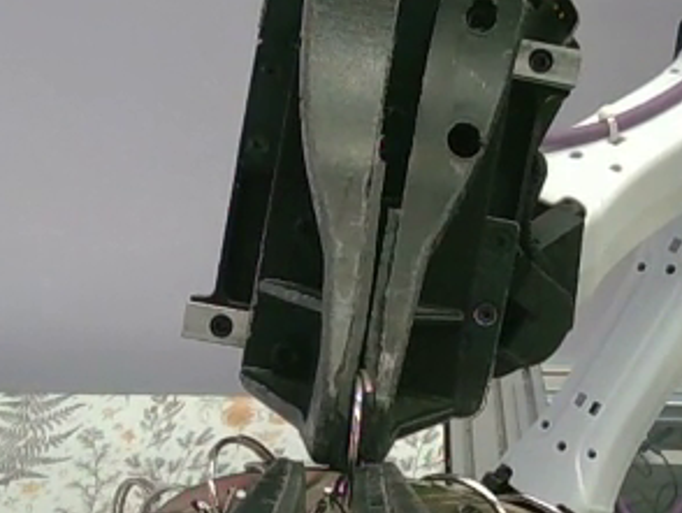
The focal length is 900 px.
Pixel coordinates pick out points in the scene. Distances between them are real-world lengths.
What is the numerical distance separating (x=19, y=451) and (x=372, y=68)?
2.297ft

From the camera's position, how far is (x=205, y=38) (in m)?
0.722

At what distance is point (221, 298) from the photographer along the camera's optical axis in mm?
236

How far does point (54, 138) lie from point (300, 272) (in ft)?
2.010

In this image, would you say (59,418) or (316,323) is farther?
(59,418)

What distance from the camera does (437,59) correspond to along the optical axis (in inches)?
7.96

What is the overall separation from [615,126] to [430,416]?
0.829 ft

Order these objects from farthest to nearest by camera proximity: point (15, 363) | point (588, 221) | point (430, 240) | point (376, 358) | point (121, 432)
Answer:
point (15, 363)
point (121, 432)
point (588, 221)
point (430, 240)
point (376, 358)

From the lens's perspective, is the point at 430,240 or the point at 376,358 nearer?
the point at 376,358

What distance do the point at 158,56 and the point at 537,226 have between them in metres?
0.458

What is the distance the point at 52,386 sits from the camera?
91.9cm

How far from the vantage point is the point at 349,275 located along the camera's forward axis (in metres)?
0.165

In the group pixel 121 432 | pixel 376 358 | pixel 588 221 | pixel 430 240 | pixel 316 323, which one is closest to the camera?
pixel 376 358

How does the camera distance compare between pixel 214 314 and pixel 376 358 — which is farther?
pixel 214 314

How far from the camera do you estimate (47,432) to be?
0.814 meters

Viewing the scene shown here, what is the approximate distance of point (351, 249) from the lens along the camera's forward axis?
0.170 meters

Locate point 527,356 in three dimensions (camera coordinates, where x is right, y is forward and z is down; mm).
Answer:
(70, 338, 38)

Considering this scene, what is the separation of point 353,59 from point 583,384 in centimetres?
38.1

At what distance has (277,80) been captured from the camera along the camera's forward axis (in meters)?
0.220

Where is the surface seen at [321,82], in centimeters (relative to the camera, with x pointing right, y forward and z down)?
(-0.4, 19.7, -3.6)

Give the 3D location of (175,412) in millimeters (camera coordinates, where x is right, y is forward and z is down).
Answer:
(-155, 833, 146)

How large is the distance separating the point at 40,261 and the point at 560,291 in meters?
0.614

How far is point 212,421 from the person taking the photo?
823 mm
